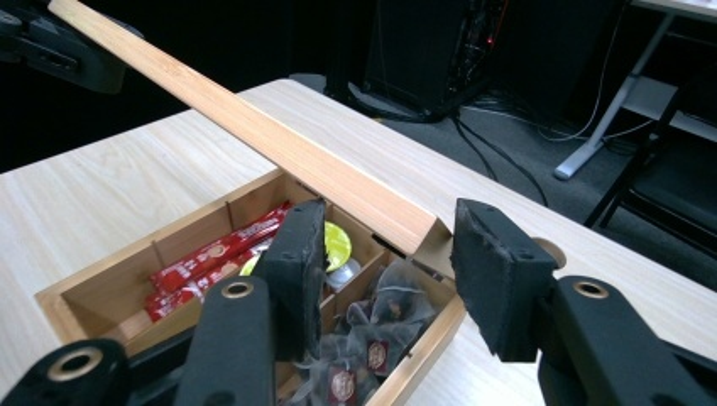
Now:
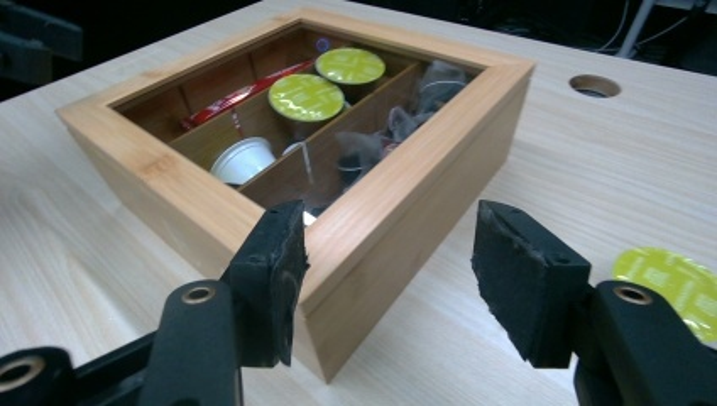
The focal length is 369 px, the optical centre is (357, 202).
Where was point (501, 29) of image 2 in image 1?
[484, 103]
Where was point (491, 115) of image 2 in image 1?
[435, 347]
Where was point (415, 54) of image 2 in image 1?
[381, 241]
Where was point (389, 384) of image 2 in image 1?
out of view
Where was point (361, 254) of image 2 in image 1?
out of view
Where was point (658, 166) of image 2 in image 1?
hidden
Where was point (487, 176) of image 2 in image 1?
[433, 364]
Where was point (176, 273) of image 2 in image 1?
out of view
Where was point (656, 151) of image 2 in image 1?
hidden
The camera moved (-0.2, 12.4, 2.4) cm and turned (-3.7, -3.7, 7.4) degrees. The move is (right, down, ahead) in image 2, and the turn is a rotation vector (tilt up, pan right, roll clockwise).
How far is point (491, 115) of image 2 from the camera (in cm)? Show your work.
Match in image 1: (435, 347)
Lens distortion: small
With the camera's turn undone = (435, 347) rotated by (3.7, 3.7, -7.4) degrees = (475, 310)
Shift in y = 310 − 115 = 195 px
Pixels from centre = 310 − 202 = 108 px
Depth = (focal length × move down − pixels from centre × move ahead) ÷ shift = (369 × 12.4 − 108 × 2.4) ÷ 195 = (4575.6 − 259.2) ÷ 195 = 4316.4 ÷ 195 = 22.1 cm
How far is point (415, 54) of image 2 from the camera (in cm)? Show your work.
Match in image 1: (381, 241)
Lens distortion: small
With the camera's turn undone = (381, 241) rotated by (3.7, 3.7, -7.4) degrees = (408, 212)
Shift in y = 212 − 54 = 158 px
Pixels from centre = 212 − 202 = 10 px
Depth = (focal length × move down − pixels from centre × move ahead) ÷ shift = (369 × 12.4 − 10 × 2.4) ÷ 158 = (4575.6 − 24) ÷ 158 = 4551.6 ÷ 158 = 28.8 cm
